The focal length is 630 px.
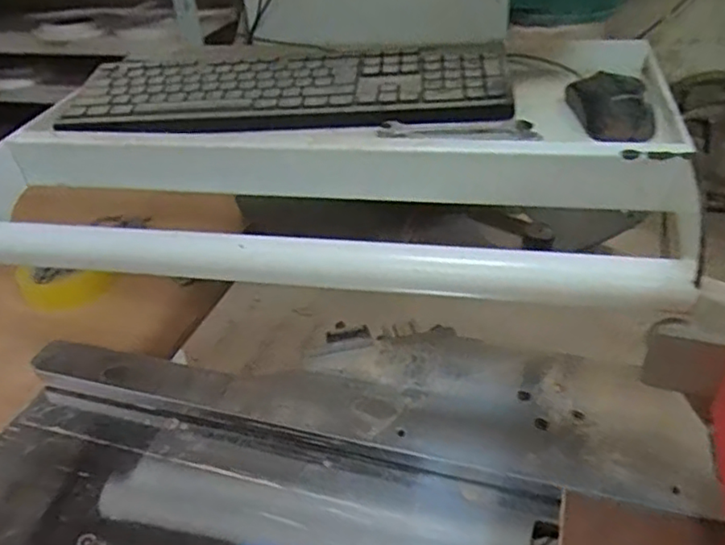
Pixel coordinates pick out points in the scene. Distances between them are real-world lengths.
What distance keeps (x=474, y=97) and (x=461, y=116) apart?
21 mm

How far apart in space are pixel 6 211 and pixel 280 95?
278 mm

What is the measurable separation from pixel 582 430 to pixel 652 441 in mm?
59

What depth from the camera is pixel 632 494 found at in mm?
512

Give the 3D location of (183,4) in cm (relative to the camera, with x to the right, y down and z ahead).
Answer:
(-63.0, -94.1, 221.4)

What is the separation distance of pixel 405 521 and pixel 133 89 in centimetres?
47.7

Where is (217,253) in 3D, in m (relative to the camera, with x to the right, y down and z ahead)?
(-0.115, -0.015, 0.500)

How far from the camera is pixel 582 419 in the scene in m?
0.580

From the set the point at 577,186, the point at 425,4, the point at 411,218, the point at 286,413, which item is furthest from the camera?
the point at 411,218

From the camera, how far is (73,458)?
64.2 cm

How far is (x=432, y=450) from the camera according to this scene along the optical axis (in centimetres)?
57.3

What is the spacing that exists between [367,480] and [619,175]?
338mm

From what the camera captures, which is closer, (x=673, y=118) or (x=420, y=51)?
(x=673, y=118)

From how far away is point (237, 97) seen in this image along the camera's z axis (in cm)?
58.4

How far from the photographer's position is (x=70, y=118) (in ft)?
1.938

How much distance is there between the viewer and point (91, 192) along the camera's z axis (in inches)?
26.75

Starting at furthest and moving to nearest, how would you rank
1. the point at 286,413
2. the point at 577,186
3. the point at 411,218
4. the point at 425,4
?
1. the point at 411,218
2. the point at 425,4
3. the point at 286,413
4. the point at 577,186

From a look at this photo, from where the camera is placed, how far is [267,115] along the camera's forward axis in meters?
0.571

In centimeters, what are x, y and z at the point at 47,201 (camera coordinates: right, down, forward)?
(-32.9, -7.4, 65.7)

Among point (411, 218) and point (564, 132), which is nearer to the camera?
point (564, 132)

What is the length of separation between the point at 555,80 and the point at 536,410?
313 millimetres

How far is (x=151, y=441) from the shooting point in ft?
2.052
